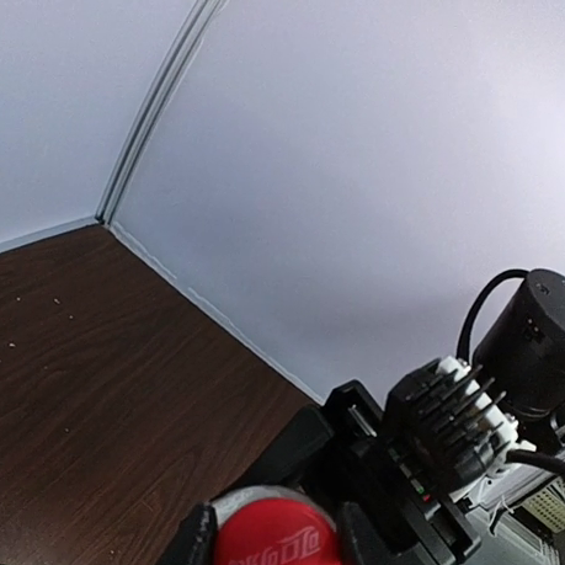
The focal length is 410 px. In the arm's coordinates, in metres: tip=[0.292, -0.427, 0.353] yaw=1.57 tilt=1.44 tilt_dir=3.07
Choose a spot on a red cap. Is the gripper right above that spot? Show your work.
Red cap: pixel (277, 543)
Going straight down, the gripper lands: below the picture
Offset right in the picture ~ -0.005 m
Offset up in the picture ~ -0.010 m (measured in the arm's xy plane; from this camera angle, the point appears above the landing spot)
Picture right, in the arm's axes = (cos(yaw), sin(yaw)) = (cos(1.57), sin(1.57)) = (0.001, 1.000)
Picture up, in the arm's axes = (-sin(yaw), cos(yaw)) = (-1.000, 0.001)
Move = offset right * picture right + offset up * picture up = -0.005 * (0.001, 1.000) + (-0.010) * (-1.000, 0.001) = (0.010, -0.005) m
New position = tip + move = (0.292, -0.427) + (0.010, -0.005) = (0.302, -0.432) m
Length of the move = sqrt(0.010**2 + (-0.005)**2) = 0.011 m
Lined up (within 0.02 m)? 0.011 < 0.02, so yes
